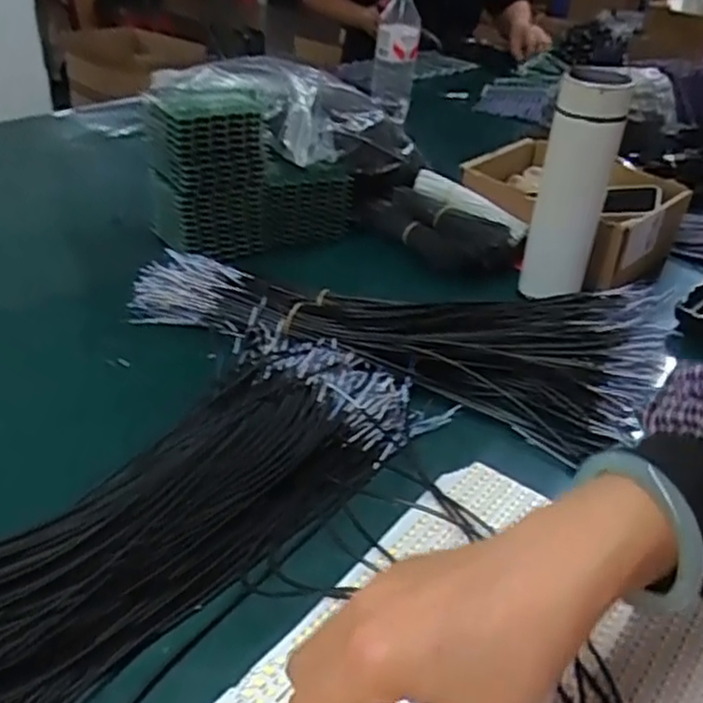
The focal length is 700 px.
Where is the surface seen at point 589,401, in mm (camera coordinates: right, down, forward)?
(191, 40, 564)

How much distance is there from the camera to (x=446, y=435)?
548 millimetres

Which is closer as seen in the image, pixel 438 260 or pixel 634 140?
pixel 438 260

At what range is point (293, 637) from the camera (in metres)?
0.360

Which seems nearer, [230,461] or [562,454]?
[230,461]

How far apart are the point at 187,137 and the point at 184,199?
7.0 cm

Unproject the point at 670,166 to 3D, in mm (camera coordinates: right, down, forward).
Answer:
(476, -276, 1047)

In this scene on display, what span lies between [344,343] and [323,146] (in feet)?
0.923

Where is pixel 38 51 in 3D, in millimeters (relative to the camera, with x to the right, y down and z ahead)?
(-1037, -994, 2330)

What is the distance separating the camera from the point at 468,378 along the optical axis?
59.4 centimetres

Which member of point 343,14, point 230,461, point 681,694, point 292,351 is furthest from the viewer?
point 343,14

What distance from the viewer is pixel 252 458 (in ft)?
1.507

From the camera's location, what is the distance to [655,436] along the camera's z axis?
1.075ft

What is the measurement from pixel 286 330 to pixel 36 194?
0.811m

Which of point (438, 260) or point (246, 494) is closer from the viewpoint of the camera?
point (246, 494)

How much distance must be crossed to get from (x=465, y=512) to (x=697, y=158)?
0.856m

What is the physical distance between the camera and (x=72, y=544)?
38.2 cm

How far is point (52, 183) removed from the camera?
1207 mm

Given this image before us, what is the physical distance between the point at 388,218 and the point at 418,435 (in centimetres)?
38.1

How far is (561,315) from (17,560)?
0.442 meters

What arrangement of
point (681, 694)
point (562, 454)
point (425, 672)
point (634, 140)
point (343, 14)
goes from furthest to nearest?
point (343, 14)
point (634, 140)
point (562, 454)
point (681, 694)
point (425, 672)

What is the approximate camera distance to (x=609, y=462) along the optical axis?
303 millimetres

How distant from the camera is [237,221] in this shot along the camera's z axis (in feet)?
2.555
